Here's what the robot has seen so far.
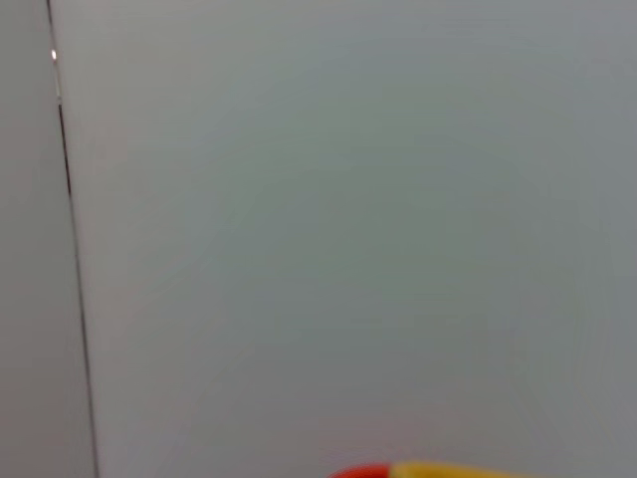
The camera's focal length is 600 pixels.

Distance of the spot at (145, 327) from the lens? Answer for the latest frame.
37.0 centimeters
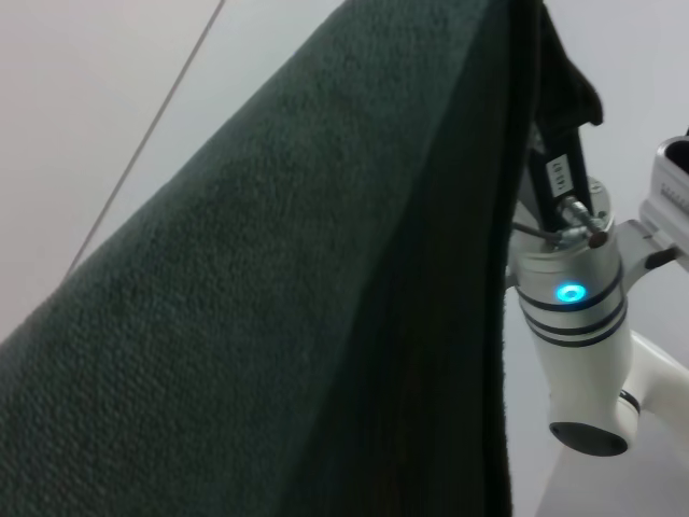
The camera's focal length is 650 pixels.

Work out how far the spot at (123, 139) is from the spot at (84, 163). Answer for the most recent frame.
4.1 centimeters
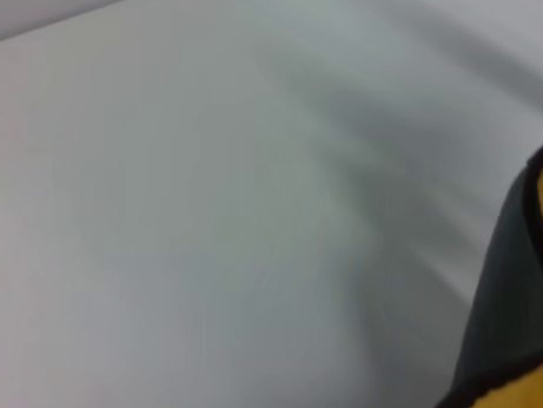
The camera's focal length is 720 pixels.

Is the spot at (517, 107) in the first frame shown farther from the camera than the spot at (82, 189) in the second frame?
no
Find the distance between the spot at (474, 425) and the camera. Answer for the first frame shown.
37.2 centimeters
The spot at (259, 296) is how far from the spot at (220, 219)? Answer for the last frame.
4.7 centimeters
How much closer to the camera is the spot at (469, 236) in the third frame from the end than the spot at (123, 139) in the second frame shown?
20.9 centimeters
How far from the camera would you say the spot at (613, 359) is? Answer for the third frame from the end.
36.7 centimeters
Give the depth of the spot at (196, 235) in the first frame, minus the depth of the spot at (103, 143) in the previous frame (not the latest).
-19.1 centimeters
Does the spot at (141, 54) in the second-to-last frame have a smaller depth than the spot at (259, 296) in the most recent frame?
no
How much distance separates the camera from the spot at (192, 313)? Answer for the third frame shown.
31.1 centimeters
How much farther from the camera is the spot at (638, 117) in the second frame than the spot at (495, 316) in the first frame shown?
46.6 centimeters
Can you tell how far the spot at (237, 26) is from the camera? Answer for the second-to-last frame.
64.4 centimeters
